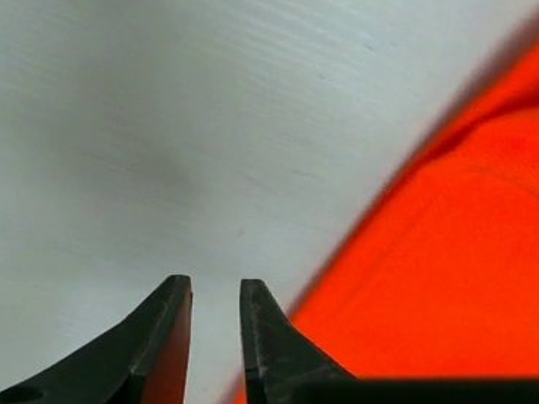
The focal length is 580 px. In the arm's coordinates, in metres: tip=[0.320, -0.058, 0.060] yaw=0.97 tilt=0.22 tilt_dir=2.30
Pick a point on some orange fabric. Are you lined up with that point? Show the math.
Orange fabric: at (538, 249)
Spot straight below the gripper: (211, 179)
Gap right in the image ≈ 0.116 m
Gap up in the image ≈ -0.028 m
Image right, in the arm's axes = (cos(yaw), sin(yaw)) = (cos(0.97), sin(0.97)) = (0.565, 0.825)
Image up, in the arm's axes = (-sin(yaw), cos(yaw)) = (-0.825, 0.565)
Move = gap right * image right + gap up * image up = 0.116 * (0.565, 0.825) + (-0.028) * (-0.825, 0.565) = (0.089, 0.080) m
Goal = tip + move = (0.320, -0.058) + (0.089, 0.080) = (0.409, 0.022) m
Distance to move = sqrt(0.089^2 + 0.080^2) = 0.120 m
Lined up (within 0.02 m)? 0.120 >= 0.02, so no
